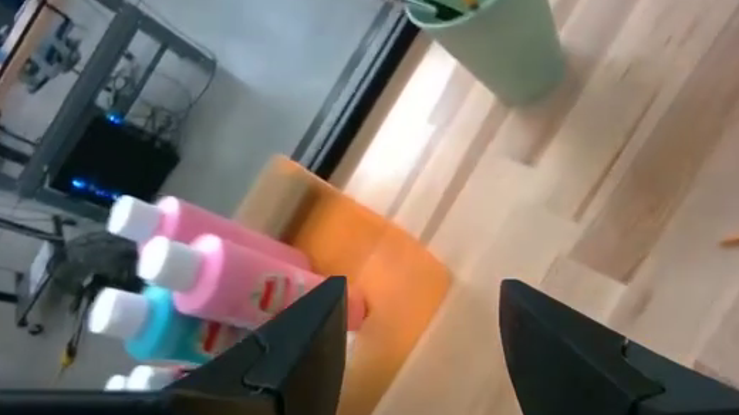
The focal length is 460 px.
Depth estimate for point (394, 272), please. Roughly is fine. 354 mm.
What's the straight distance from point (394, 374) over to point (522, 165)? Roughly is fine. 172 mm.
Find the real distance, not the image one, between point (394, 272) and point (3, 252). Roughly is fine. 4241 mm.
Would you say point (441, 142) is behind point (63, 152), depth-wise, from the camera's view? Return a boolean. False
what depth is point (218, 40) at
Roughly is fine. 3017 mm.
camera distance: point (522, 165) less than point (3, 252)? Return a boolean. True
